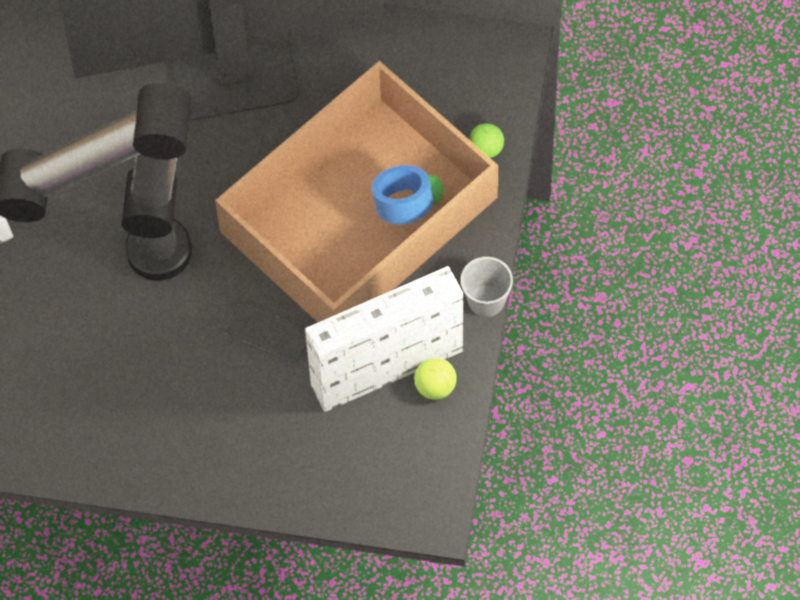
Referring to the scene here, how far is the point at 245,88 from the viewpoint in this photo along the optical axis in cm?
566.1

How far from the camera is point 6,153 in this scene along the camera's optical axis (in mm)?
5259

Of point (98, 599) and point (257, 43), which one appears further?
point (98, 599)

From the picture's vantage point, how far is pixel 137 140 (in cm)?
505.8

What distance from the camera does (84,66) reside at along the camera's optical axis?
18.230 feet

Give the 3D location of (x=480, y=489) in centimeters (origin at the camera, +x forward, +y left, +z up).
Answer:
(606.0, -15.7, -37.0)

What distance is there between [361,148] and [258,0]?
33.9 centimetres

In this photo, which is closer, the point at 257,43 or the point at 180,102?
the point at 180,102

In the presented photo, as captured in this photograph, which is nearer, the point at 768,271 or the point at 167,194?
the point at 167,194

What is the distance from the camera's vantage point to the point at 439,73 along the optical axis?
5679 millimetres

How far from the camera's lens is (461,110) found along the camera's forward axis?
564.4 centimetres

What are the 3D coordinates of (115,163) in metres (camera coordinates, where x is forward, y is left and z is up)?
(5.148, 0.472, 0.226)

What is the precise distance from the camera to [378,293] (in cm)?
544.6

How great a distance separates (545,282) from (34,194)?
54.45 inches

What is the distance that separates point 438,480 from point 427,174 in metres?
0.57

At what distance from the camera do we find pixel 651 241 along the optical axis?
20.642 feet

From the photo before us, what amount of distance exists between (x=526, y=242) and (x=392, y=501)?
112.1 cm
